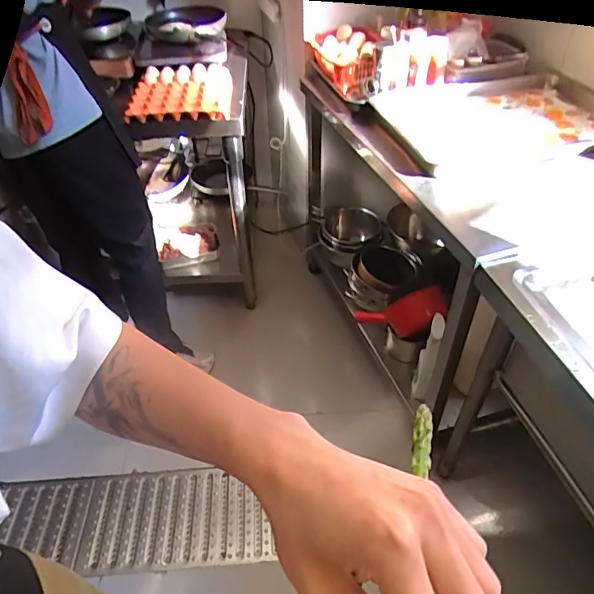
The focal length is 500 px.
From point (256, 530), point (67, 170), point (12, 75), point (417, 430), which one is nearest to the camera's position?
point (417, 430)

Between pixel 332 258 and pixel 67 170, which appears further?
pixel 332 258

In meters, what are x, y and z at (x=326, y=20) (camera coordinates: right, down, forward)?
(0.073, -0.681, 1.224)

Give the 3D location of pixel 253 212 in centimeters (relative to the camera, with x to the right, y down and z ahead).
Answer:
(-17.1, -33.4, 195.8)

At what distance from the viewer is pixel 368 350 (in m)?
1.571

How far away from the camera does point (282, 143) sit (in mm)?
1653

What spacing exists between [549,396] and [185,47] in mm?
1274

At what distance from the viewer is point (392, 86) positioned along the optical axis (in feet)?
3.747

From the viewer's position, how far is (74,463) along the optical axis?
1.385 m

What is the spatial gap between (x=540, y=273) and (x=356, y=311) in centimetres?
70.2

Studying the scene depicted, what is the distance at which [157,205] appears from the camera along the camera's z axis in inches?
73.17

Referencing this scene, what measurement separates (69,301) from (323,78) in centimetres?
111.1

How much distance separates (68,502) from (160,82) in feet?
3.767

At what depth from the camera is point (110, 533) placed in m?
1.292

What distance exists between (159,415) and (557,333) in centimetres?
69.9

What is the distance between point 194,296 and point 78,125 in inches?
35.89

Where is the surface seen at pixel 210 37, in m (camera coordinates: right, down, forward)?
(-0.233, -0.695, 1.331)

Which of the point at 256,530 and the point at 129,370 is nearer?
the point at 129,370

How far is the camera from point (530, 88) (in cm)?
145.2

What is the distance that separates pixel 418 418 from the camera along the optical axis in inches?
13.40

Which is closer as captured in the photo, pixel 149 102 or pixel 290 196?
pixel 149 102

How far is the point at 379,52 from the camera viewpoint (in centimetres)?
108.9

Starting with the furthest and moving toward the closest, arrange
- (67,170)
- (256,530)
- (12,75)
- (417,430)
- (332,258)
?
(332,258) → (256,530) → (67,170) → (12,75) → (417,430)
